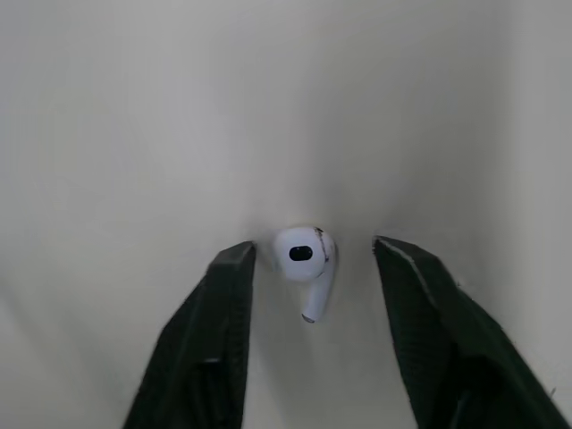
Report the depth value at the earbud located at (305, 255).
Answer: 0.093 m.
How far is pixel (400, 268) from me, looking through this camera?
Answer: 0.077 m.
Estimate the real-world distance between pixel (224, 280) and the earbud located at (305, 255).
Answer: 0.027 m.
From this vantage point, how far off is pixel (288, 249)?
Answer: 0.093 m.
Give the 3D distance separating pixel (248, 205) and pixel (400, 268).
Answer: 0.043 m.
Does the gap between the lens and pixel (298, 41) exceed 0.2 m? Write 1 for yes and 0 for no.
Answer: 0
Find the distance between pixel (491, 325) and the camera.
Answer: 0.063 m.
